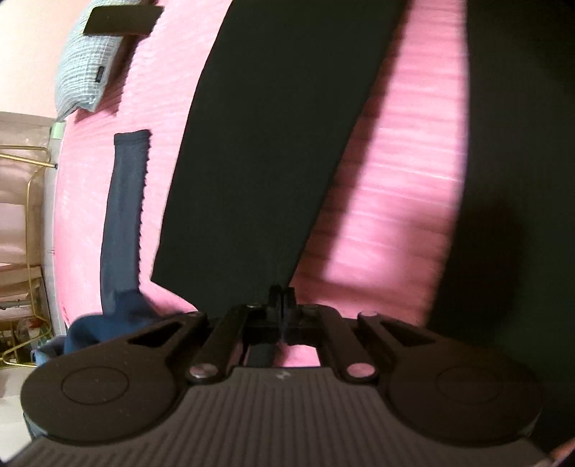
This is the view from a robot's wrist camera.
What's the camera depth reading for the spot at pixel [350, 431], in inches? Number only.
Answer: 1.7
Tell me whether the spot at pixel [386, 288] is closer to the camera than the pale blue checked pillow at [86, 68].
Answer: yes
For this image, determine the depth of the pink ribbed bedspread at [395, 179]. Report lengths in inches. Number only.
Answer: 6.0
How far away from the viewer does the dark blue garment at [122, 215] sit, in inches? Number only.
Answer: 12.1
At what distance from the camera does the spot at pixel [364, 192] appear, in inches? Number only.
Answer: 6.4
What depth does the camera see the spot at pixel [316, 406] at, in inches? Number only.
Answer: 2.0
